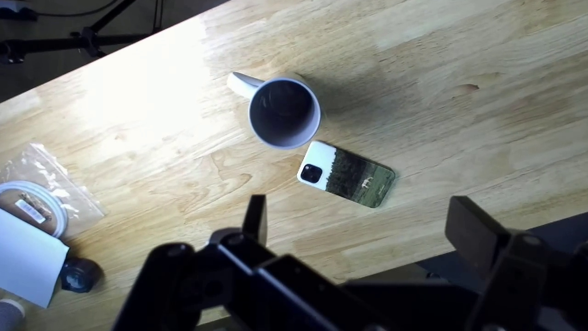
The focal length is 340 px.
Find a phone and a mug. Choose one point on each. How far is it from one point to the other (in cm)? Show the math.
Phone: pixel (346, 174), depth ≈ 54.6 cm
Mug: pixel (285, 112), depth ≈ 51.4 cm
Gap in the image plane ≈ 13.7 cm
Depth gap = 54.6 - 51.4 = 3.2 cm
Straight-line distance = √(gap in the image plane² + depth gap²) = √(13.7² + 3.2²) = 14.1 cm
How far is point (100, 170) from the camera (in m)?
0.557
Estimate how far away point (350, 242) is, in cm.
60.6
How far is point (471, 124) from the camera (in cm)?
52.1
